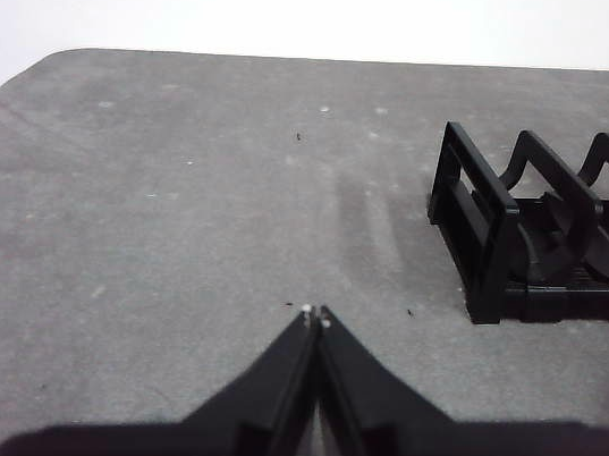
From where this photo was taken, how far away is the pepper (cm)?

No pepper in view, so I can't say.

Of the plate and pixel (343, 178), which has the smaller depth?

There isn't a plate in this view.

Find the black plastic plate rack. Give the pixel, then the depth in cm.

(546, 237), 34.7 cm

